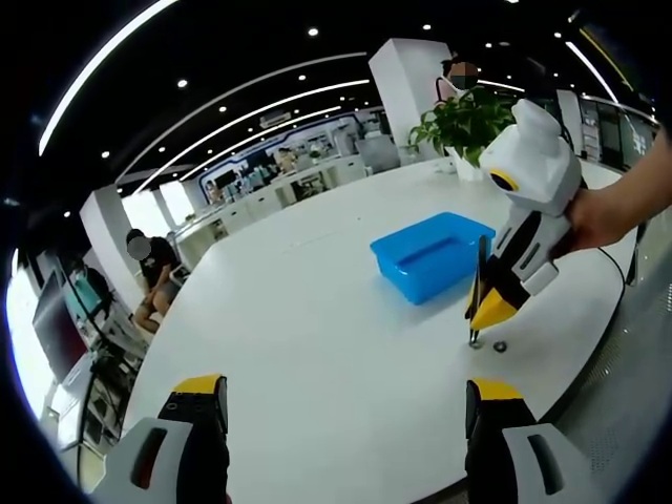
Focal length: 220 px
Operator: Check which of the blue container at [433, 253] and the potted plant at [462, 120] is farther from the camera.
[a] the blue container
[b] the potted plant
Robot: b
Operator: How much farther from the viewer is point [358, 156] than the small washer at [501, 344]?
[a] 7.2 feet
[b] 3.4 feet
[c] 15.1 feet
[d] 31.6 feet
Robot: a
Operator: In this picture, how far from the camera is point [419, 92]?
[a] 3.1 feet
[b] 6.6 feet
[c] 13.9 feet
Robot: b
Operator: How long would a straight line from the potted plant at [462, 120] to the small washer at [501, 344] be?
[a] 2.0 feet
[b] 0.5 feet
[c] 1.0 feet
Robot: a
